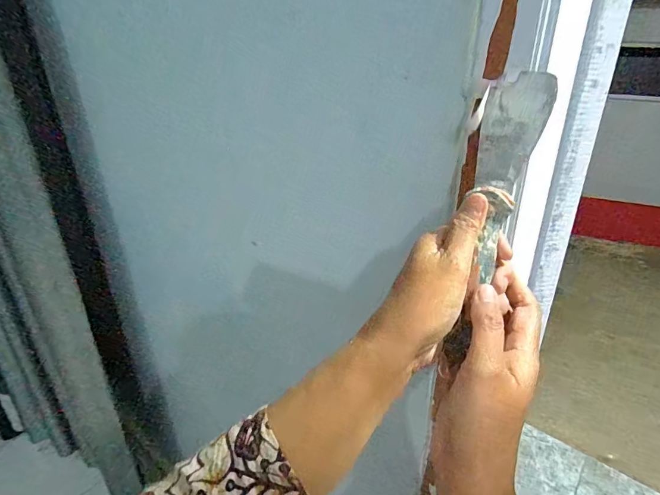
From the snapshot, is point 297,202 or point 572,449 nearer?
point 297,202

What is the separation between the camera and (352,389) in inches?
9.31

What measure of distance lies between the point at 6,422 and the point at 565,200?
1782mm

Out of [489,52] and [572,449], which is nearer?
[489,52]

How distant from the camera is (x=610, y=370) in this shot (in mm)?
1859

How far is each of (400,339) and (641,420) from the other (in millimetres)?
1930

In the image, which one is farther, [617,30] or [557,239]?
[557,239]

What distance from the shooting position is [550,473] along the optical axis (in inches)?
48.91

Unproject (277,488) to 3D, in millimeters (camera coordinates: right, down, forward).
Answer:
(-30, 138, 232)

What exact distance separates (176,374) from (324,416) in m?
1.047

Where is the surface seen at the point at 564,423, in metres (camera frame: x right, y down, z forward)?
(1.021, 0.768, 1.659)

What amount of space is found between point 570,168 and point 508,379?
25.5 cm

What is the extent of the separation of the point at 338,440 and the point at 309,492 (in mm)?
34

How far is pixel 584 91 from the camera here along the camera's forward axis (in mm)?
343

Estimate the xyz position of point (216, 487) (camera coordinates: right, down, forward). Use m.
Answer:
(-0.064, 0.137, 0.234)

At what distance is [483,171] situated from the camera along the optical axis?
27.4 centimetres

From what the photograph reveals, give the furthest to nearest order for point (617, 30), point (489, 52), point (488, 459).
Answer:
point (617, 30) → point (489, 52) → point (488, 459)

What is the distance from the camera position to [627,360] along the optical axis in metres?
1.919

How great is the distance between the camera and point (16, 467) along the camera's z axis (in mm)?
1424

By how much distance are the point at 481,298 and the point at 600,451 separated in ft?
5.766

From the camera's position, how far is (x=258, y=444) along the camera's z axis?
24.0 cm

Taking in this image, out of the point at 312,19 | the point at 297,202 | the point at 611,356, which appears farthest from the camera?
the point at 611,356

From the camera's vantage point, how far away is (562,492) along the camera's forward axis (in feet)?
3.879
